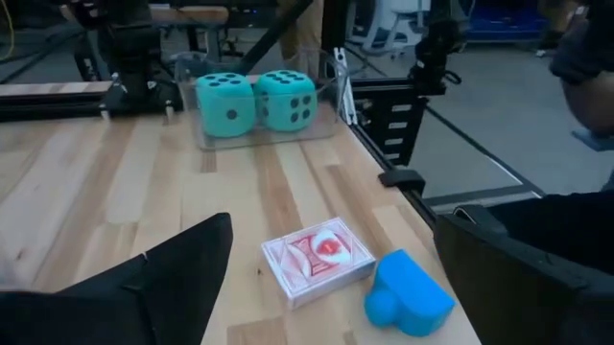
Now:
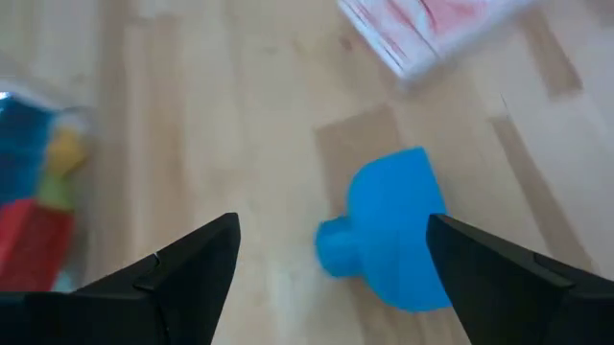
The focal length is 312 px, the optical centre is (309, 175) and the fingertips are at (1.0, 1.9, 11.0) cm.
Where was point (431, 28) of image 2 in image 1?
[311, 274]
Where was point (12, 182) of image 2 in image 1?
out of view
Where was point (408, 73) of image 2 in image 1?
[294, 297]
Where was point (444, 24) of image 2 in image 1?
[318, 273]
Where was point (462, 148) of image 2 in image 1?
out of view
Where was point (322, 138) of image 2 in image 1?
[233, 335]
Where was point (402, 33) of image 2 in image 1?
[295, 273]
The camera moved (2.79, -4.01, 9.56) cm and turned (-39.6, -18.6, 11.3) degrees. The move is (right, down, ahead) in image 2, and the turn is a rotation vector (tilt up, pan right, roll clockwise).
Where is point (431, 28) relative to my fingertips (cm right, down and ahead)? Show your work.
In image 1: (311, 274)
Lens distortion: small, but the point shifts too little to triangulate reliably
Estimated depth: about 15.6 cm
Right of the camera: about 6.2 cm
Down from the camera: about -7.5 cm
Offset = (right, down, depth) - fingertips = (6.2, -7.5, 15.6) - (1.0, 1.9, 11.0) = (5.2, -9.4, 4.6) cm
Would closing now pinch that exact spot? no
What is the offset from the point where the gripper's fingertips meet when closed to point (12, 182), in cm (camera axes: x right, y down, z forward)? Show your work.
In image 1: out of view, so can't triangulate
Estimated depth: about 19.1 cm
Right of the camera: about -18.4 cm
Down from the camera: about 0.4 cm
Offset = (right, down, depth) - fingertips = (-18.4, 0.4, 19.1) - (1.0, 1.9, 11.0) = (-19.4, -1.5, 8.1) cm
Would closing now pinch that exact spot? no
